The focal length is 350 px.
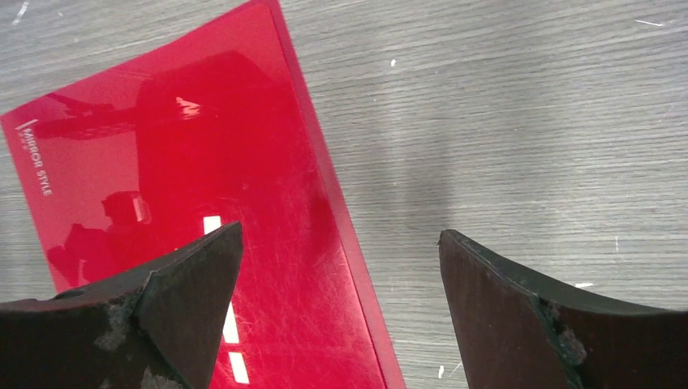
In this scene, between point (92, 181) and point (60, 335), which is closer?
point (60, 335)

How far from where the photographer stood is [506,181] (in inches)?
7.92

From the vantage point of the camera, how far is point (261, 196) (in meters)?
0.241

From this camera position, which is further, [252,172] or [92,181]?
[92,181]

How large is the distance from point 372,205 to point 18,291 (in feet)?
1.096

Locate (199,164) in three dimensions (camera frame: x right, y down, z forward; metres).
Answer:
(-0.105, -0.022, 0.251)

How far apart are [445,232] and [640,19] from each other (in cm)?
15.7

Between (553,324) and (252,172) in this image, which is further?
(252,172)

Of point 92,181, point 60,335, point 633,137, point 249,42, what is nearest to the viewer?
point 60,335

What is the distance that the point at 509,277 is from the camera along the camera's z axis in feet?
0.294

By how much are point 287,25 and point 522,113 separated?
0.506 ft

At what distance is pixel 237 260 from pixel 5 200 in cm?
30.4

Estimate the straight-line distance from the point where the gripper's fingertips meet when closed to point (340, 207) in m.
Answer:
0.079

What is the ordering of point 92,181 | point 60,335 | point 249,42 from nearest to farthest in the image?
1. point 60,335
2. point 249,42
3. point 92,181

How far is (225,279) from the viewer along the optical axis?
0.425 ft

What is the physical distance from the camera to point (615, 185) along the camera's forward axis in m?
0.187

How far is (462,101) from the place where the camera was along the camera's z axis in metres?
0.204

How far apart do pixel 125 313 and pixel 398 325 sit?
18.2 centimetres

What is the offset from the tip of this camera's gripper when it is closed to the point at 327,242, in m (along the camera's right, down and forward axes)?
(-0.009, 0.014, 0.083)

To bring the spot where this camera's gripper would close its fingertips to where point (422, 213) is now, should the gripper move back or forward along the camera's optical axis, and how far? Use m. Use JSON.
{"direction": "forward", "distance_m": 0.065}

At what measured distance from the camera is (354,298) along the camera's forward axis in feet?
0.757

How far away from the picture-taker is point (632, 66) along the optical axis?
0.593ft

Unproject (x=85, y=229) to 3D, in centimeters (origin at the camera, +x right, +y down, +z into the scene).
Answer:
(-21.1, 2.7, 28.1)

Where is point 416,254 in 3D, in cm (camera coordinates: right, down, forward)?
(4.4, 3.7, 21.8)

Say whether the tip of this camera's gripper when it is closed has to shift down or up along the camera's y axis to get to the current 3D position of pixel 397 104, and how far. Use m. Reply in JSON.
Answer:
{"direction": "up", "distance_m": 0.073}

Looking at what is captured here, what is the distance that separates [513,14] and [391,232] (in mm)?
142

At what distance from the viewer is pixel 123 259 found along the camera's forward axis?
0.900 ft
